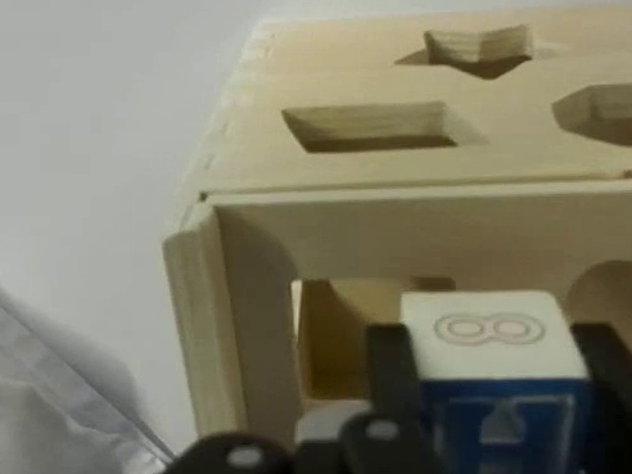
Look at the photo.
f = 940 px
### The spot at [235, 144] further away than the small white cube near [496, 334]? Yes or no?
Yes

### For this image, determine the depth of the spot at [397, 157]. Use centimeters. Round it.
Its depth is about 20 centimeters.

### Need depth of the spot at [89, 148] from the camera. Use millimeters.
Around 330 millimeters.

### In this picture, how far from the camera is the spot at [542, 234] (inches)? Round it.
Approximately 7 inches.

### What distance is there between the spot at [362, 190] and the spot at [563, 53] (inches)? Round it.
Estimated: 4 inches.

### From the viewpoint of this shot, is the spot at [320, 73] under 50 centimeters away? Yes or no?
Yes

